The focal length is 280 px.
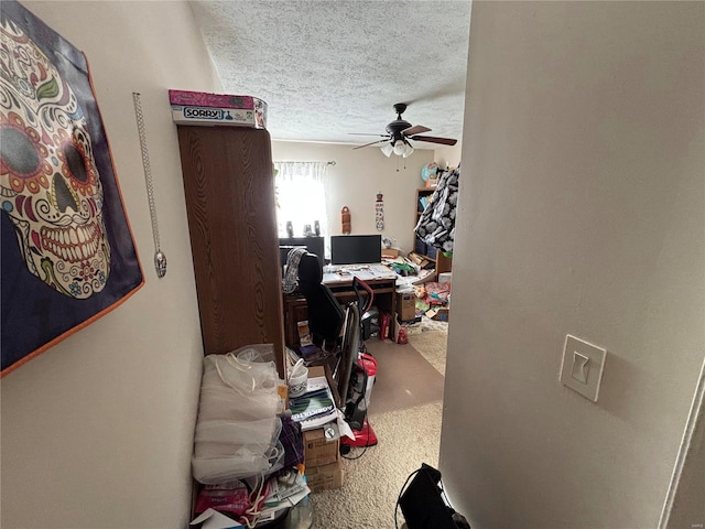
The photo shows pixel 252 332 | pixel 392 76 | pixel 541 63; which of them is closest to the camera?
pixel 541 63

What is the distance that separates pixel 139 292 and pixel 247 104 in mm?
796

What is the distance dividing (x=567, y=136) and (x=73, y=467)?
1.07 meters

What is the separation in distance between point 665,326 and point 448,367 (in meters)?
0.70

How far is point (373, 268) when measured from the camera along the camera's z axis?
131 inches

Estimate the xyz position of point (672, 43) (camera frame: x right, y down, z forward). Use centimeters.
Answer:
(50, -34, 43)

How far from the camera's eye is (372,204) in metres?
4.53

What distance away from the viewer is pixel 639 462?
52cm

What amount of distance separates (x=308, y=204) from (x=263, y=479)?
3.74 metres

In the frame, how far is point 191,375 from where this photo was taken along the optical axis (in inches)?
38.7

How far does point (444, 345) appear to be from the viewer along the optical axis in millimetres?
2959

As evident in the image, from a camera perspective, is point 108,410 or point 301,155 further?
point 301,155

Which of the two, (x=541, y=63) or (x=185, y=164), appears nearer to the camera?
(x=541, y=63)

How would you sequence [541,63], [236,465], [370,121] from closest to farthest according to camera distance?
1. [541,63]
2. [236,465]
3. [370,121]

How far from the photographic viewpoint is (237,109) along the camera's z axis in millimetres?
1041

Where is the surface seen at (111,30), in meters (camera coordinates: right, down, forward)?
(-0.50, -0.49, 0.58)

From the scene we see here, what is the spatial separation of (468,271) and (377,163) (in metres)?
3.88

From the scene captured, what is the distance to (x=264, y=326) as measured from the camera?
1257mm

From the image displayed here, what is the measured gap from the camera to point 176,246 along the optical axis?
94 centimetres

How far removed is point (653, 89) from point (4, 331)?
934 millimetres

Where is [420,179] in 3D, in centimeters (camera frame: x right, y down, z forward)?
(115, -145, 470)

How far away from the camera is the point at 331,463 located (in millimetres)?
1438

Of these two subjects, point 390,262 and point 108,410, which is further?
point 390,262
